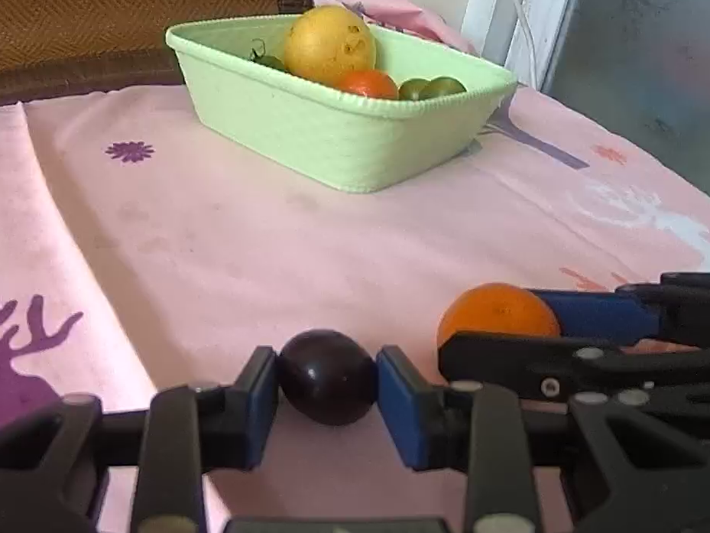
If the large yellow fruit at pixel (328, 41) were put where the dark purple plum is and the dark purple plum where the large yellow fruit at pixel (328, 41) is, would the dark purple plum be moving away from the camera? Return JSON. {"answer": "yes"}
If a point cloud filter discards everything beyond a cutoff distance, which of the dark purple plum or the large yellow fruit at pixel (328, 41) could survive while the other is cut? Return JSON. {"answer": "the dark purple plum"}
